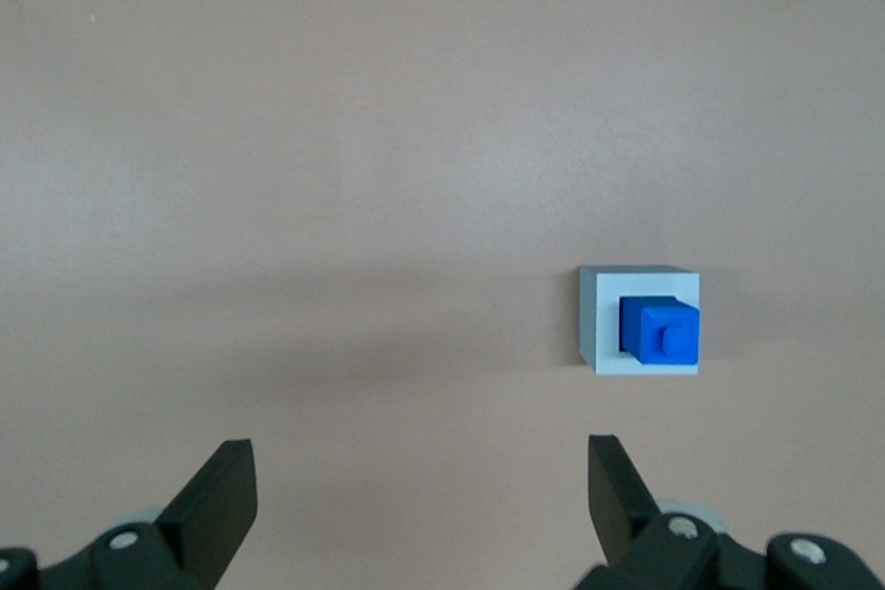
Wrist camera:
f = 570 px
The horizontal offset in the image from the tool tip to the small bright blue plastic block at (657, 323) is 16 centimetres right.
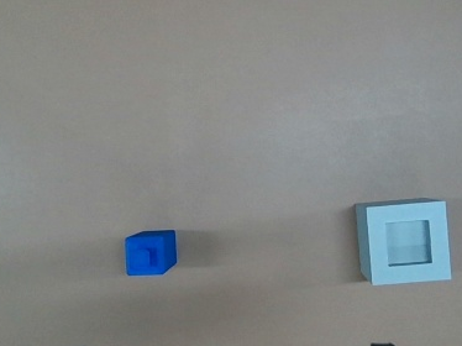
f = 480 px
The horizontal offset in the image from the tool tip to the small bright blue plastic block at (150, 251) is 13 centimetres left.
